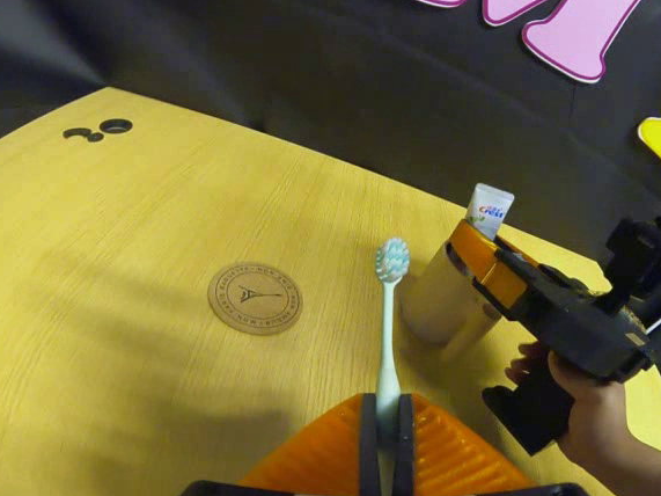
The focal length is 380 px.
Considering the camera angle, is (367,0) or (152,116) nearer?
(367,0)

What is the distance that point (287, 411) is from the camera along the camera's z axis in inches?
10.07

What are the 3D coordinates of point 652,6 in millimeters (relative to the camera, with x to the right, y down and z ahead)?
(447, -410, 265)

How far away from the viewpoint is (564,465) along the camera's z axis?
0.25 meters

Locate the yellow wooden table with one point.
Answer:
(57, 276)

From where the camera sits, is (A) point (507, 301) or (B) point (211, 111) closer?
(A) point (507, 301)

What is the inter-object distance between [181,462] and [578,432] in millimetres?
263

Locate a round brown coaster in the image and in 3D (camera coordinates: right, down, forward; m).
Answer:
[254, 298], at (-0.071, 0.052, 0.335)

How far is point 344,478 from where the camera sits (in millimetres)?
80

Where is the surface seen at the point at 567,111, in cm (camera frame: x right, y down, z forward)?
(35.8, -24.2, 45.0)

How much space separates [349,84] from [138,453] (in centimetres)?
54.8

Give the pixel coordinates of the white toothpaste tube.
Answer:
(489, 210)

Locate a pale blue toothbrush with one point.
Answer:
(389, 321)

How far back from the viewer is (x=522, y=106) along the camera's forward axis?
1.528 ft

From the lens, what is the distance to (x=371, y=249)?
457mm

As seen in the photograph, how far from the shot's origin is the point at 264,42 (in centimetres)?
45.3

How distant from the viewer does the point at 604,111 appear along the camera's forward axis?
1.408 ft

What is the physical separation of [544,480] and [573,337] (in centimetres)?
21.2

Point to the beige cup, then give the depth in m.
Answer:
(434, 308), 0.332 m

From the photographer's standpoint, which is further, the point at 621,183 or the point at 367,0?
the point at 621,183

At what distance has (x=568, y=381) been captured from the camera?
182 mm

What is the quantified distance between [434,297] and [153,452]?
0.913 ft
